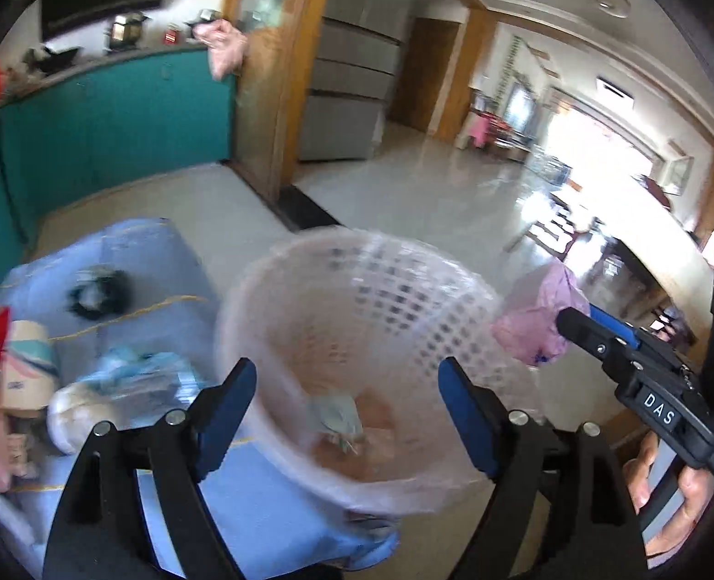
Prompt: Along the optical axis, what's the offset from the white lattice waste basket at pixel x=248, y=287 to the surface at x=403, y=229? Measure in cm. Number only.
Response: 115.5

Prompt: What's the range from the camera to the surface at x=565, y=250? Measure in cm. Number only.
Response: 111.6

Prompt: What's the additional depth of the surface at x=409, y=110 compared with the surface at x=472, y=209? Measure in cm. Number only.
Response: 209.5

